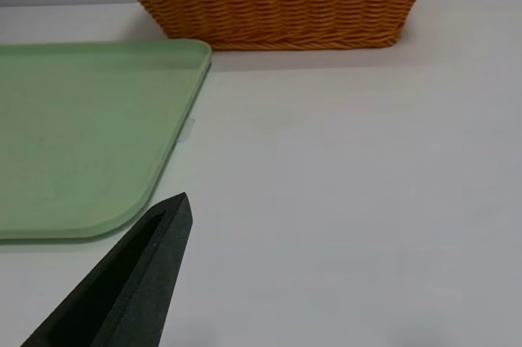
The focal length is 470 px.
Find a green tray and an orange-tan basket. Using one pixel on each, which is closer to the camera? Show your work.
Green tray: at (21, 134), depth ≈ 34.7 cm
Orange-tan basket: at (235, 6), depth ≈ 41.3 cm
Comparison: 34.7 < 41.3
Closer: green tray
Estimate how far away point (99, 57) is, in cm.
44.3
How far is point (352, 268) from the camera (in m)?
0.243
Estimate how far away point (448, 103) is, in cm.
36.8
